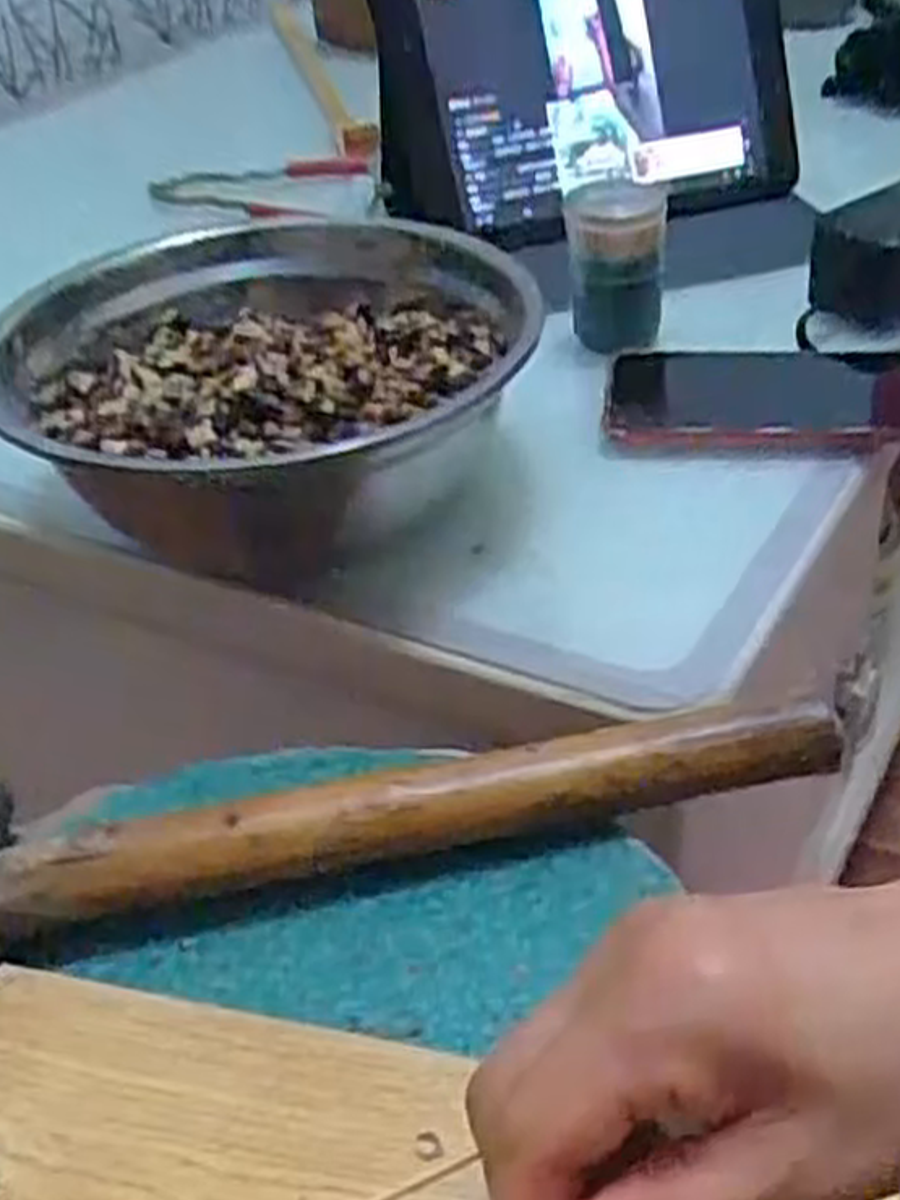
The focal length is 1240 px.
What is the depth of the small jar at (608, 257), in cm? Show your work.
Edges: (614, 180), (614, 356)
Physical size ~ 8.6 cm
Size in the image = 356 - 180 = 176 px
Distance = focal length * physical size / size in the image = 1240 * 8.6 / 176 = 60.6 cm
